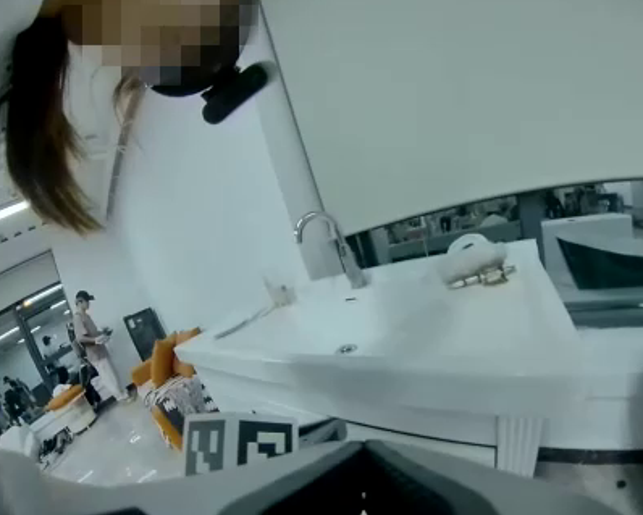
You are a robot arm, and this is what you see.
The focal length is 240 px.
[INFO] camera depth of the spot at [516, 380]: 0.141 metres.
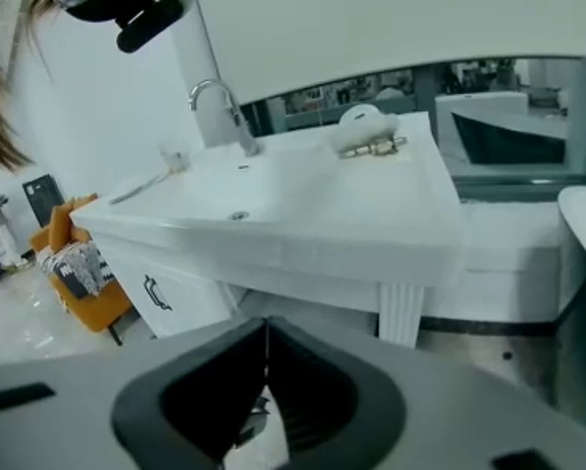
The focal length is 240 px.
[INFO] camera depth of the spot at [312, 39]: 0.630 metres.
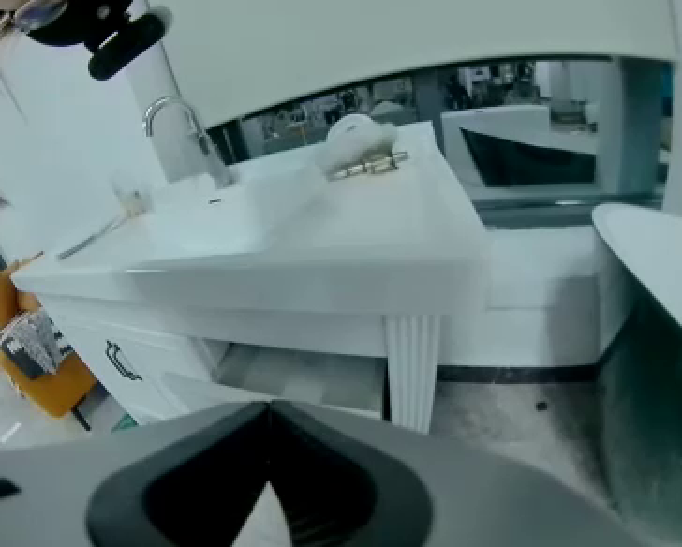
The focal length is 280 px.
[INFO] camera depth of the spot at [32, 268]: 0.423 metres.
